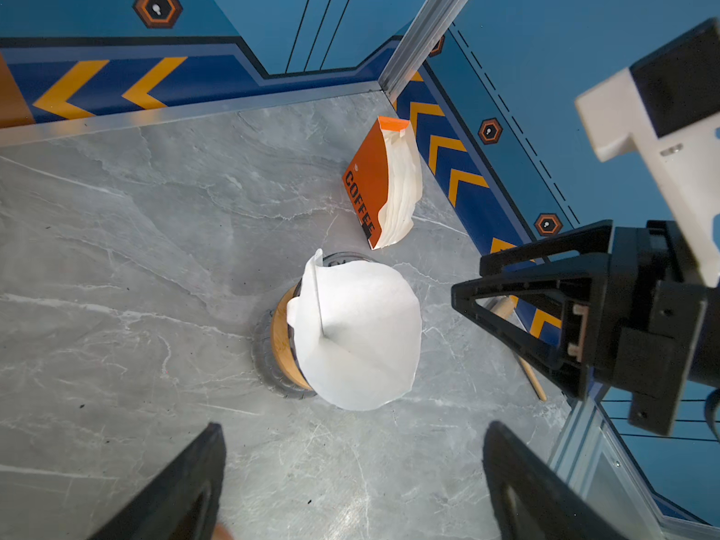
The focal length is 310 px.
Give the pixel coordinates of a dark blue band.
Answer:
(112, 83)

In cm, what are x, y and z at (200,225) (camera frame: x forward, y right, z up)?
(37.5, -19.5, 5.2)

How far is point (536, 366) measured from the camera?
17.2 centimetres

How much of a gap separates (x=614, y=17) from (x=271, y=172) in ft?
1.713

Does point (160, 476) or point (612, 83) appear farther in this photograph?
point (612, 83)

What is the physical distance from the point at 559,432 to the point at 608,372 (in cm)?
54.0

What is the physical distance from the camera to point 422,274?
529mm

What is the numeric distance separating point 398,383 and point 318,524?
222mm

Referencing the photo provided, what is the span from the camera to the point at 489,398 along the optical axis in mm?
517

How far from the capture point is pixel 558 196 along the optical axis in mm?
551

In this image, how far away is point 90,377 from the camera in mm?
286

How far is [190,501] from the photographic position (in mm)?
72

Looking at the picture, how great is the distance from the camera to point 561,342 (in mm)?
161

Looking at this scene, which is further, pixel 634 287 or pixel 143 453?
pixel 143 453

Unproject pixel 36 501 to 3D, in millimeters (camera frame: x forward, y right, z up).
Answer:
(248, -259, -173)

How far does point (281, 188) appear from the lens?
0.445m

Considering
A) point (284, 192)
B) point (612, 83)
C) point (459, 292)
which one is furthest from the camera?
point (284, 192)

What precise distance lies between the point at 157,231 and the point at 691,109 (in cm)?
42.6
